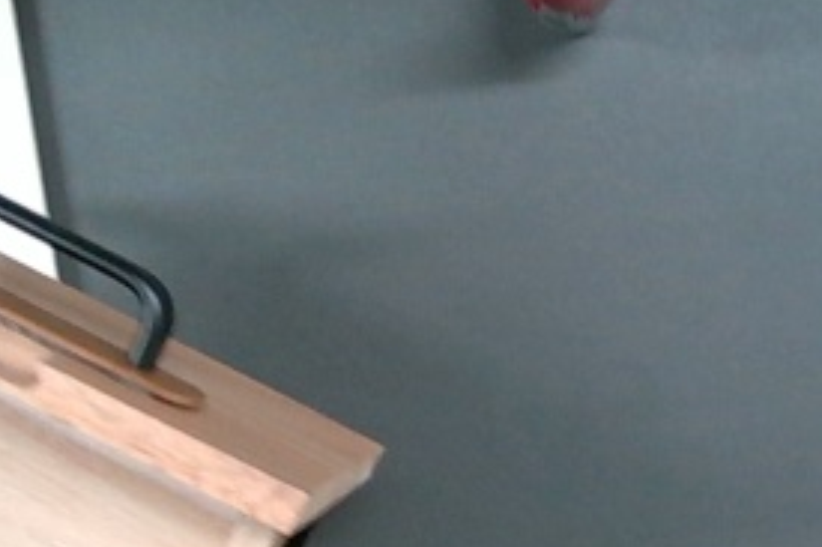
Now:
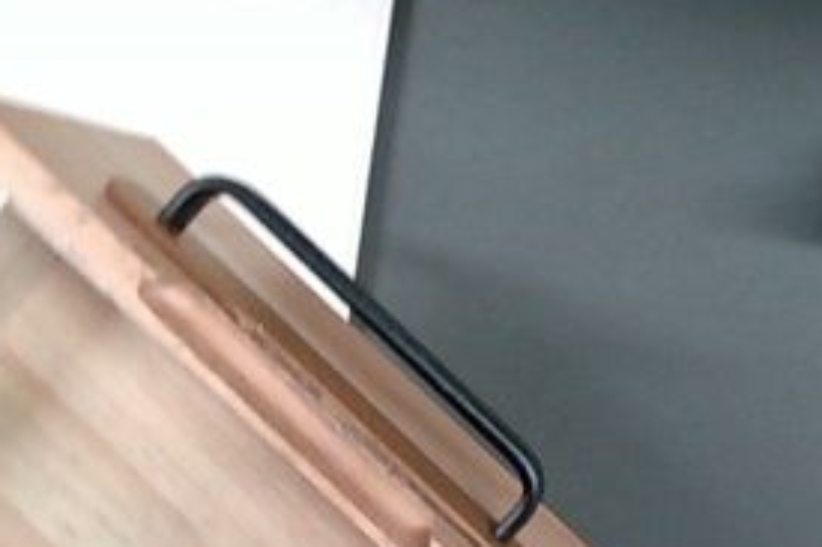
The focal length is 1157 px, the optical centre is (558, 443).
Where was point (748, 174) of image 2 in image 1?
[403, 37]
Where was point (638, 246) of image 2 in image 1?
[320, 138]
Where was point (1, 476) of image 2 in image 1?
out of view
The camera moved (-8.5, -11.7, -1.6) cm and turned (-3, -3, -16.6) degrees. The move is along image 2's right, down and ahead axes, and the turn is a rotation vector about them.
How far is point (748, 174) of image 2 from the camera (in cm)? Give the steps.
Same point in image 1: (403, 37)
Lens distortion: small
Without the rotation = (403, 37) rotated by (3, 3, 16.6) degrees = (594, -50)
Parallax in y = -50 - 174 = -224 px
Pixels from centre = -50 - 443 = -493 px
Depth = (focal length * move down - pixels from centre * move ahead) / parallax = (1157 * (-11.7) - (-493) * (-1.6)) / (-224) = (-13536.9 - 788.8) / (-224) = -14325.7 / (-224) = 64.0 cm
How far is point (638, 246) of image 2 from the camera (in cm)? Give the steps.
Same point in image 1: (320, 138)
Lens distortion: small
Without the rotation = (320, 138) rotated by (3, 3, 16.6) degrees = (485, 28)
Parallax in y = 28 - 246 = -218 px
Pixels from centre = 28 - 443 = -415 px
Depth = (focal length * move down - pixels from centre * move ahead) / parallax = (1157 * (-11.7) - (-415) * (-1.6)) / (-218) = (-13536.9 - 664) / (-218) = -14200.9 / (-218) = 65.1 cm
